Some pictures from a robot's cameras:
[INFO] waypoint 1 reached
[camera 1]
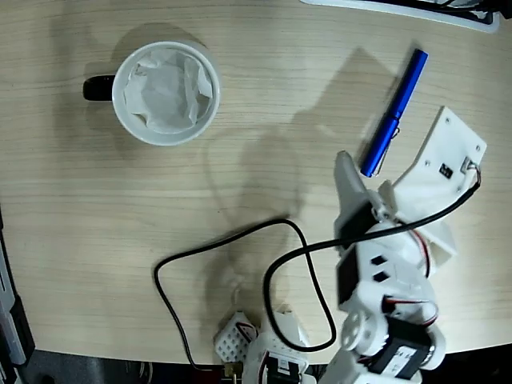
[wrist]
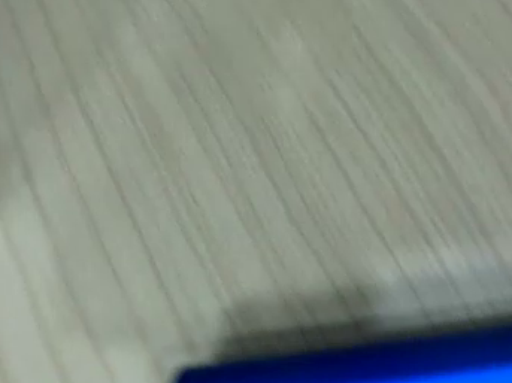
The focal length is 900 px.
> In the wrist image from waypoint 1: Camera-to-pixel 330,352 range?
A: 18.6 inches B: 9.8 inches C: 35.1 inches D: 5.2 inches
D: 5.2 inches
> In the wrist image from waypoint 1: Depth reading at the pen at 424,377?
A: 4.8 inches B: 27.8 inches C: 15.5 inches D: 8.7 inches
A: 4.8 inches
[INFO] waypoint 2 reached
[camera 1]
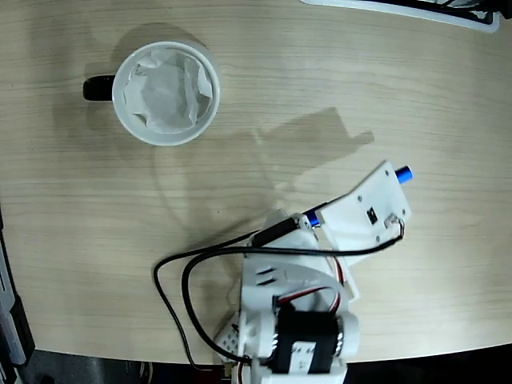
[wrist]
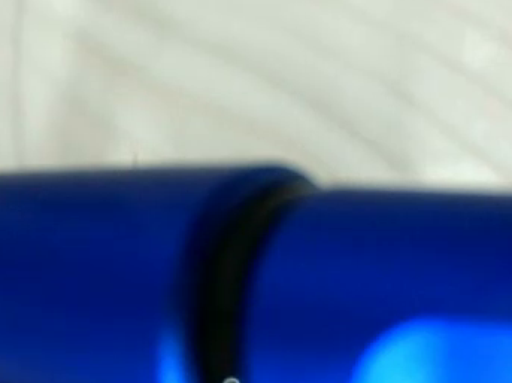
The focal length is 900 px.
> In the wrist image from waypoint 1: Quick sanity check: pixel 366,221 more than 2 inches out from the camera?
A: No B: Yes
B: Yes
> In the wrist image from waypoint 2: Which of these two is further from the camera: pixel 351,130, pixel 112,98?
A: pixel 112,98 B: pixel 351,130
A: pixel 112,98
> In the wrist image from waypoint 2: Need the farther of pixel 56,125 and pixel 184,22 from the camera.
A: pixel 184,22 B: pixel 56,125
B: pixel 56,125
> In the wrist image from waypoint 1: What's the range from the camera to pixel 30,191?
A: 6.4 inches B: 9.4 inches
A: 6.4 inches
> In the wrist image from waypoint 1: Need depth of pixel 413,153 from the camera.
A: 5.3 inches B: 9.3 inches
A: 5.3 inches
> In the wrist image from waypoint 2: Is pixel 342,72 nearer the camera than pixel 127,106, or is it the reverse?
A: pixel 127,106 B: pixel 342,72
B: pixel 342,72
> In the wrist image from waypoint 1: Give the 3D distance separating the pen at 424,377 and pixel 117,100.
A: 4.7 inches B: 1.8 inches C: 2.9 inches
C: 2.9 inches
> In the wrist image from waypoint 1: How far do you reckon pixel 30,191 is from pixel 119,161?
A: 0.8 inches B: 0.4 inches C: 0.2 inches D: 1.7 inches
A: 0.8 inches
